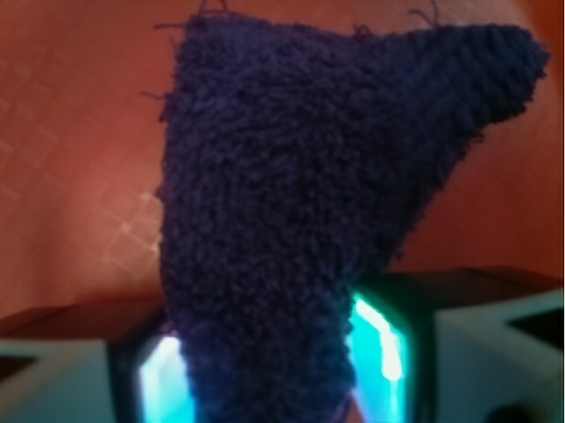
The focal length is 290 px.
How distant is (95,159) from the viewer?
66 mm

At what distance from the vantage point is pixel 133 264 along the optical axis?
2.64 inches

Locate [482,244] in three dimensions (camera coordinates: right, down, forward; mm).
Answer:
(59, 8, 77)

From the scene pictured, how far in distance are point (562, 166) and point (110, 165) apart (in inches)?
4.96

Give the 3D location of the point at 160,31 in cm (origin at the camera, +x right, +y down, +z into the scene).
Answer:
(-2.6, -4.4, 6.7)

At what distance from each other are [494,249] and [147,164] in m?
0.09

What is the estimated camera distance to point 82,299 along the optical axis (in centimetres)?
6.7

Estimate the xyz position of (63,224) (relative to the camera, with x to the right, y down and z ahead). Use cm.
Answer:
(-4.8, 0.2, 6.6)

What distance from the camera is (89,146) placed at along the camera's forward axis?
66 mm

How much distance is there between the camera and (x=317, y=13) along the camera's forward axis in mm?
71

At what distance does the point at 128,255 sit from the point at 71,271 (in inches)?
0.56

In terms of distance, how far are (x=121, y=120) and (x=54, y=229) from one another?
3.0 cm

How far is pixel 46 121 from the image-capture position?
0.213 feet

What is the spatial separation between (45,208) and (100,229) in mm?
14

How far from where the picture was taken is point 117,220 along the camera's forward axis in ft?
0.22

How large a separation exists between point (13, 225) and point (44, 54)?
0.04m

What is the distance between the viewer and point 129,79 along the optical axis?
0.07 m

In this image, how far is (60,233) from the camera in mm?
66
